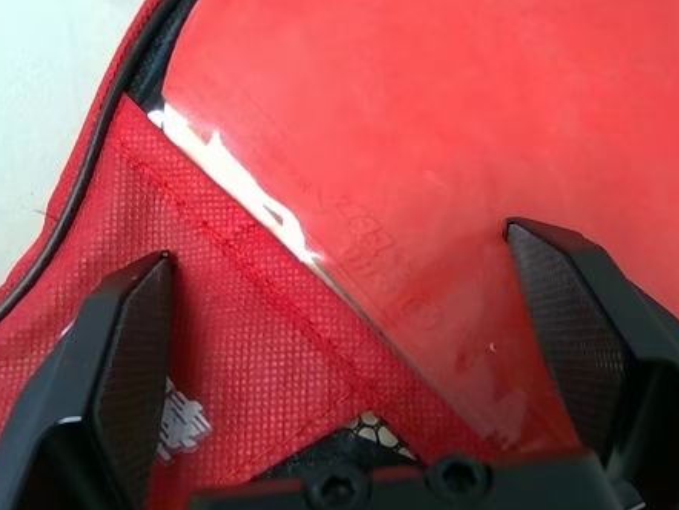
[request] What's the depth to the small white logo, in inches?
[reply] 4.6
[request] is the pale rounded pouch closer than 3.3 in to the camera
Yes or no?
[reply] can't see any pale rounded pouch
